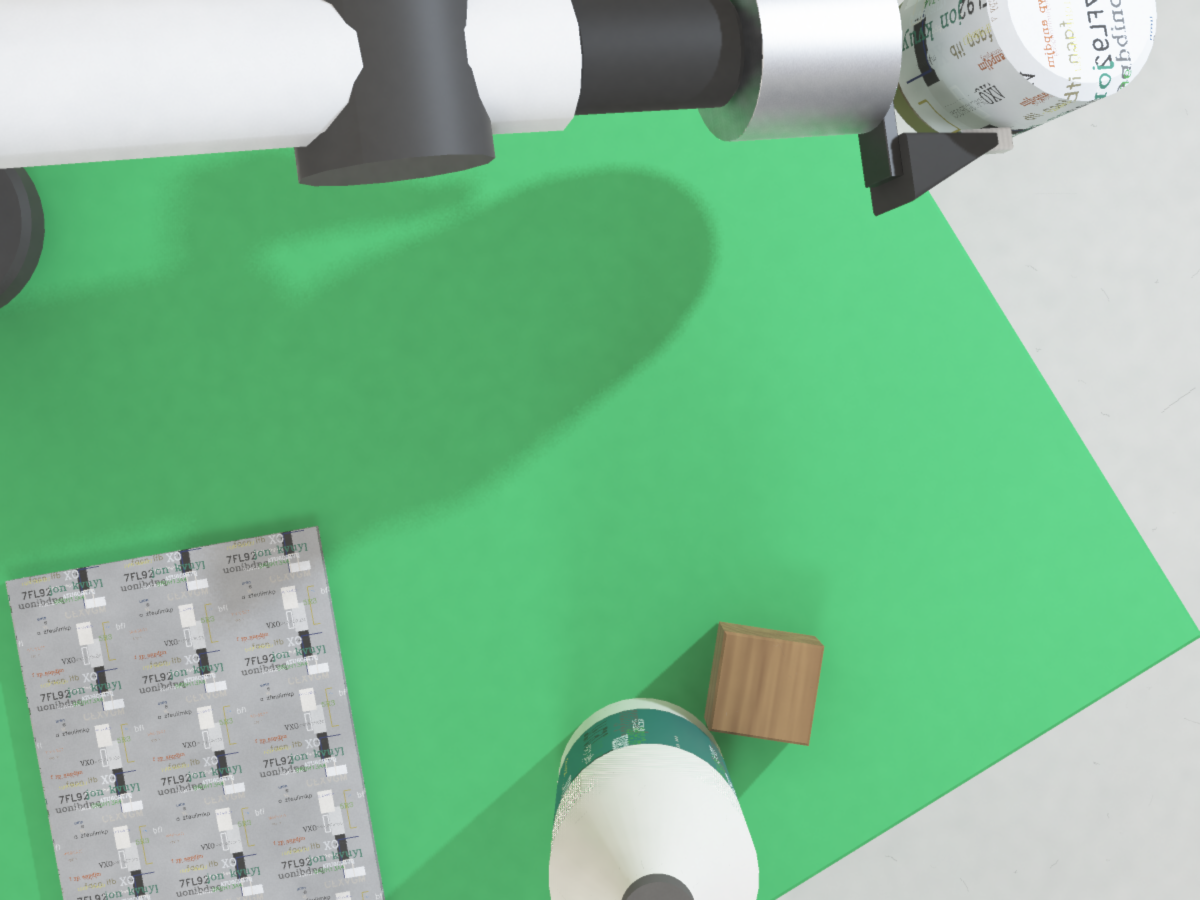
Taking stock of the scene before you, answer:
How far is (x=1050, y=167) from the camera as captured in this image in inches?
75.49

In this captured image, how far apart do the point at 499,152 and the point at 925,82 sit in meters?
0.28

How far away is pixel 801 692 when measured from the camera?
1116 mm

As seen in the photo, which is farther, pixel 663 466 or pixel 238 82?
pixel 663 466

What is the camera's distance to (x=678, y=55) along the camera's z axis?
2.861 feet

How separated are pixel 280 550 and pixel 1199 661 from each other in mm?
1038

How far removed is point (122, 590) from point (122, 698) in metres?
0.06

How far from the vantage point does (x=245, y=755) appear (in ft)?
3.80

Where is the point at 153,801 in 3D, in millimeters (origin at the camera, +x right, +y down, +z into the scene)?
(-231, 182, 1158)

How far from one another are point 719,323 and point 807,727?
0.700 ft

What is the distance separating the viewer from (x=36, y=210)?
114.2cm

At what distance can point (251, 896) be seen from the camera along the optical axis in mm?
1160

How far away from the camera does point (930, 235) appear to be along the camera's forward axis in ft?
3.81

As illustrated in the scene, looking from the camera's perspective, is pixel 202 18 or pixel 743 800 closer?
pixel 202 18

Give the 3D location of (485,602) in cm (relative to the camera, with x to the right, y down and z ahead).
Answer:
(-6.0, 7.9, 116.6)

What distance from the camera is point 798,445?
1164 mm
